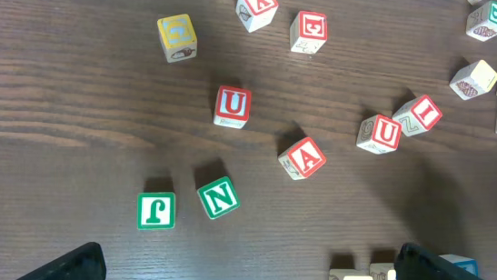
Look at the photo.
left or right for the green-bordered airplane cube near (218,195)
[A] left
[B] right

A

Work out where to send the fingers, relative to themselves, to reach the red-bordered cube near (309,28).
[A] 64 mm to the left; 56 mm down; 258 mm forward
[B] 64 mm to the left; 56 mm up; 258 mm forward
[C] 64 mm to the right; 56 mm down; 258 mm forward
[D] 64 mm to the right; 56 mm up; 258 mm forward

D

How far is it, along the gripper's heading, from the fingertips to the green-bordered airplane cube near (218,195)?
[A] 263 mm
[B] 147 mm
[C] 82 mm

B

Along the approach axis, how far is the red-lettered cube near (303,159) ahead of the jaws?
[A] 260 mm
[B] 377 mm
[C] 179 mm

C

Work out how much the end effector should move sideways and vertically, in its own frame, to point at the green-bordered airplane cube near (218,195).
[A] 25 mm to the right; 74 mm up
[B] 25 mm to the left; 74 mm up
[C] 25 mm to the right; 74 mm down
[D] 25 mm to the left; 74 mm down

D

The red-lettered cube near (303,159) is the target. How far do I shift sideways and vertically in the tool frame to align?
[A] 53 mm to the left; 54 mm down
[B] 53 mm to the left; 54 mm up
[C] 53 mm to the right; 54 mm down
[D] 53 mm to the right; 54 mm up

C

